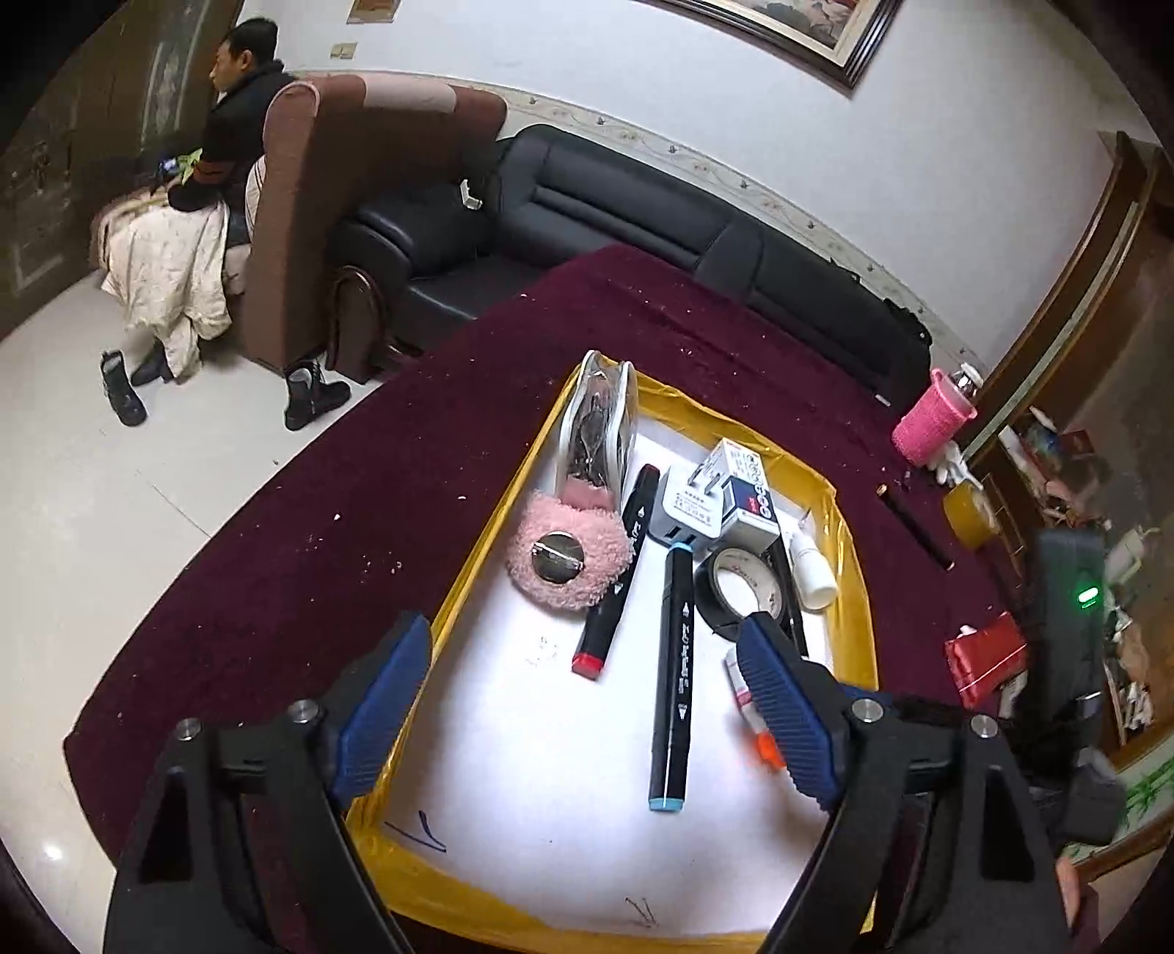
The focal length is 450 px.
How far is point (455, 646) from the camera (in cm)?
17.6
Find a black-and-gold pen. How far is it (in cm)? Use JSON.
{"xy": [917, 529], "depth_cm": 42.8}
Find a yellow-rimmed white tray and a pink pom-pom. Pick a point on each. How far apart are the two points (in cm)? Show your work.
Yellow-rimmed white tray: at (476, 558), depth ≈ 16.8 cm
Pink pom-pom: at (569, 558), depth ≈ 19.6 cm
Difference across the image ≈ 3.5 cm
Depth difference = 19.6 - 16.8 = 2.8 cm
Straight-line distance = √(difference across the image² + depth difference²) = √(3.5² + 2.8²) = 4.5 cm
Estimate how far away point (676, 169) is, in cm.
134.3
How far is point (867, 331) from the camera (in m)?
1.333
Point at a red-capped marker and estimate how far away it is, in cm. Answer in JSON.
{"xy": [604, 627], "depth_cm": 19.9}
